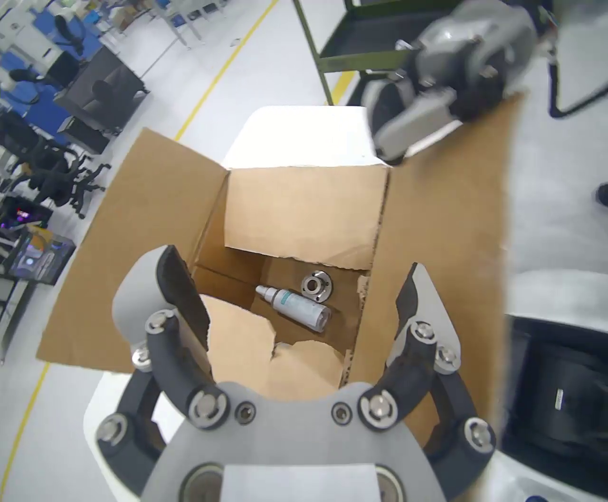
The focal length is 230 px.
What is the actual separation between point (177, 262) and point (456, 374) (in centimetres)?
11.9

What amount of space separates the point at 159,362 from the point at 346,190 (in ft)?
0.786

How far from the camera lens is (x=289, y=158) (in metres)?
0.533

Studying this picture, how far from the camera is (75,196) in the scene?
2.412 metres

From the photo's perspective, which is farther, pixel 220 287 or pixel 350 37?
pixel 350 37

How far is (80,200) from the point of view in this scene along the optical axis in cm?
241.8

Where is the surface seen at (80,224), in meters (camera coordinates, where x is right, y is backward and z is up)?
(-2.390, -2.390, 0.327)

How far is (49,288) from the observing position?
218.2cm

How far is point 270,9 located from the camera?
2.436 metres

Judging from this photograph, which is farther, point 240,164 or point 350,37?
point 350,37

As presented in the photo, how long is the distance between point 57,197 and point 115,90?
1557mm

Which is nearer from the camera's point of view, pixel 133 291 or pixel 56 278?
pixel 133 291

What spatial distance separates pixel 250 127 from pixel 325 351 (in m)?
0.641

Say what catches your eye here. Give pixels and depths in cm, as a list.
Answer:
- metal flange [316, 285]: 38.3 cm
- white spray bottle [294, 304]: 36.3 cm

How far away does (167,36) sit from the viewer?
3.572 metres

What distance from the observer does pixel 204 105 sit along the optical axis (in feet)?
7.187

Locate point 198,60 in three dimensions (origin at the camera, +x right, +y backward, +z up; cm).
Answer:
(-120.7, -268.6, 240.4)

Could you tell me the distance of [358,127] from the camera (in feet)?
1.582
